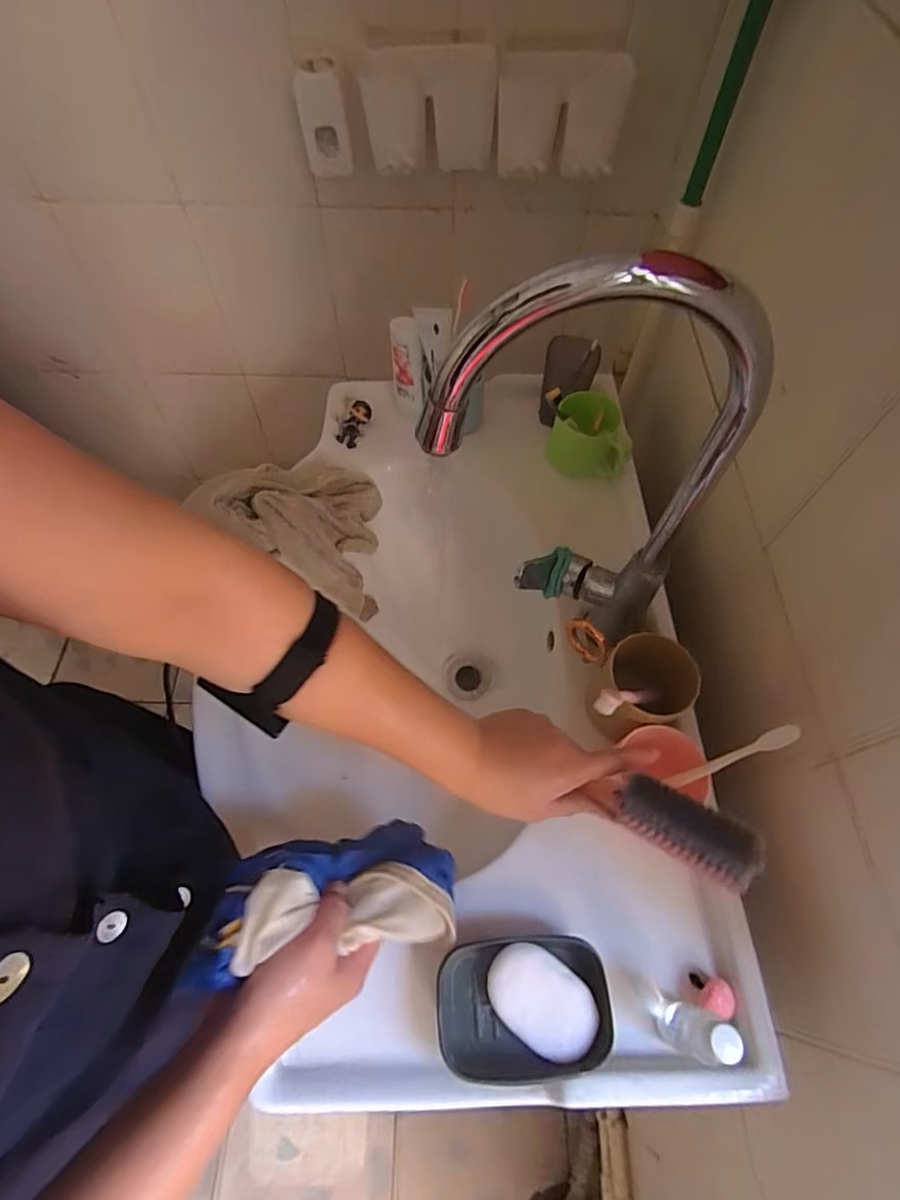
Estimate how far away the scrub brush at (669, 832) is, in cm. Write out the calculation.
Edges: (604, 780), (761, 872)
Real span across the view ~ 12.6 cm
Span in the image = sqrt((761 - 604)**2 + (872 - 780)**2) = 182 px
Focal length ~ 560 px
Distance = focal length * real span / span in the image = 560 * 12.6 / 182 = 38.8 cm
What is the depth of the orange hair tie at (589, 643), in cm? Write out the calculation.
Edges: (571, 620), (601, 661)
Real span across the view ~ 5.0 cm
Span in the image = sqrt((601 - 571)**2 + (661 - 620)**2) = 51 px
Distance = focal length * real span / span in the image = 560 * 5.0 / 51 = 54.9 cm
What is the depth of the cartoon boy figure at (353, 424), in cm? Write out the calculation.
Edges: (366, 401), (342, 444)
Real span across the view ~ 6.6 cm
Span in the image = sqrt((366 - 342)**2 + (444 - 401)**2) = 49 px
Distance = focal length * real span / span in the image = 560 * 6.6 / 49 = 75.4 cm
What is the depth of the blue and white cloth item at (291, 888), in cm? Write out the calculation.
Edges: (184, 969), (455, 911)
Real span across the view ~ 19.6 cm
Span in the image = sqrt((455 - 184)**2 + (969 - 911)**2) = 277 px
Distance = focal length * real span / span in the image = 560 * 19.6 / 277 = 39.6 cm
